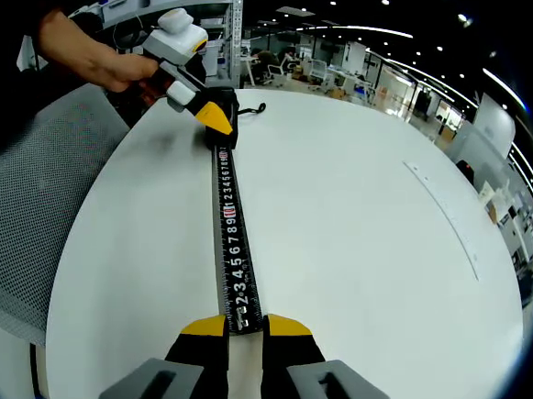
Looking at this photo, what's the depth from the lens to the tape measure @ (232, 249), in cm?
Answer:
14.4 centimeters
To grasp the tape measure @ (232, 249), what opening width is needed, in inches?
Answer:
1.0 inches
